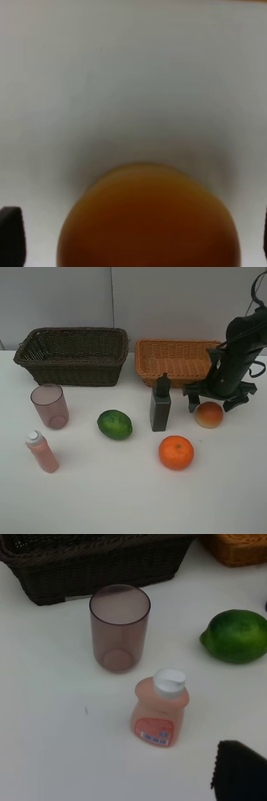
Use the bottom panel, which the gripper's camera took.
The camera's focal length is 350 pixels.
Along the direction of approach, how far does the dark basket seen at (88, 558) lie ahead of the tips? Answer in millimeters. That'd be 392 mm.
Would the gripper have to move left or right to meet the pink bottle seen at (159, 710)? I'd say right.
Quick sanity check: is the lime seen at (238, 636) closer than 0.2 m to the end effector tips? no
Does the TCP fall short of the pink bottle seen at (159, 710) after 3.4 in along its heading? yes
